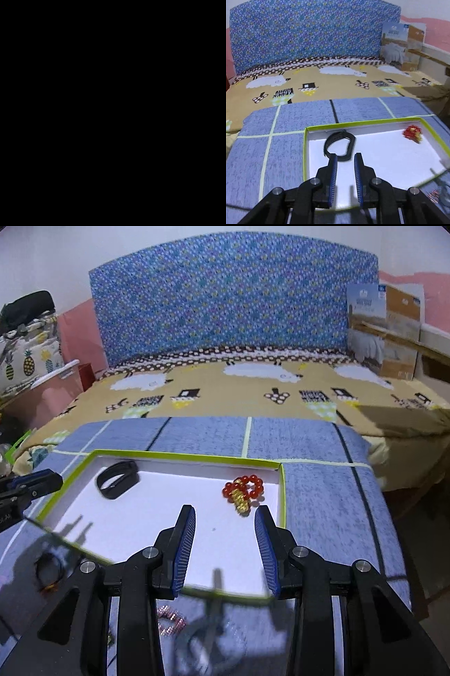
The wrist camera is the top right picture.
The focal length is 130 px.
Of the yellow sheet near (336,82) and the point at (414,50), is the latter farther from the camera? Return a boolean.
false
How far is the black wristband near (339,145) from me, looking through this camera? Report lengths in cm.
23cm
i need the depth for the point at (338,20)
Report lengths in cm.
105cm
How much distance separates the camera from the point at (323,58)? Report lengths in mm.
1234mm
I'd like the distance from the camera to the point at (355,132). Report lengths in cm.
25cm
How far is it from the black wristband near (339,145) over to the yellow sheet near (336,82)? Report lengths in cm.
53cm
